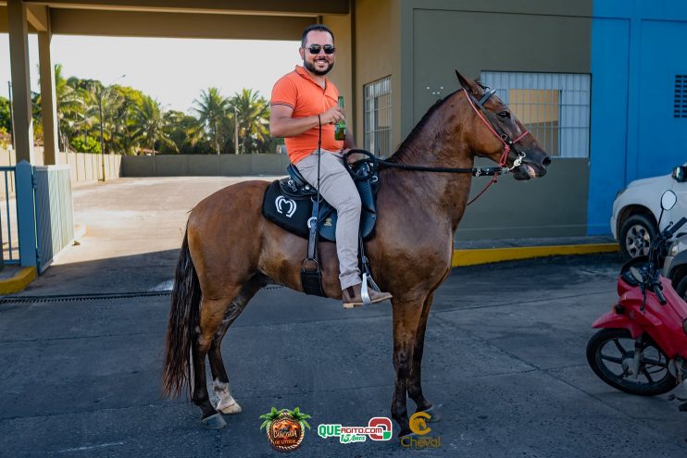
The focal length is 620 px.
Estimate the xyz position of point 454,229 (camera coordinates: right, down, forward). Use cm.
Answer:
(74, 1, 412)

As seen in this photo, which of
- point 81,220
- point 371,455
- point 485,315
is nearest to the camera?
point 371,455

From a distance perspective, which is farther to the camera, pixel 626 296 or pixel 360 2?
pixel 360 2

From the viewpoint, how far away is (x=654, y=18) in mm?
11766

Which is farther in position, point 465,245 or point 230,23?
point 230,23

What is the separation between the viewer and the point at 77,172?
132 feet

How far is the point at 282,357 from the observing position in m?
5.63

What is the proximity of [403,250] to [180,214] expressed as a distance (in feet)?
50.4

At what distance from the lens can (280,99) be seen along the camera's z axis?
393cm

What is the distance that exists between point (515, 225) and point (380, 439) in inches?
328

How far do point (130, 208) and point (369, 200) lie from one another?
18.0m

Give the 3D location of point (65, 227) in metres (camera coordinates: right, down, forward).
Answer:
(-5.26, -0.03, 11.70)

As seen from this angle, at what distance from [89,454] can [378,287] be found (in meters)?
2.05

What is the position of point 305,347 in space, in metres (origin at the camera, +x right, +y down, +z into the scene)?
(-0.37, 1.14, 5.95)

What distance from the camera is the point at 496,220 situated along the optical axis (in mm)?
11523

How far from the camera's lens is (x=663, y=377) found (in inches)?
181

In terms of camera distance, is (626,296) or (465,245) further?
(465,245)

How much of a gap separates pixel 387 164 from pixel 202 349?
71.1 inches

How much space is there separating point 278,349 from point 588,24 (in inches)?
361

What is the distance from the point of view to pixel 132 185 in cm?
3684

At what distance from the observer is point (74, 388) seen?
494cm

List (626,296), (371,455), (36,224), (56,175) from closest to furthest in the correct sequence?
(371,455), (626,296), (36,224), (56,175)

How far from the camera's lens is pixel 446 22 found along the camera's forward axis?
1103cm
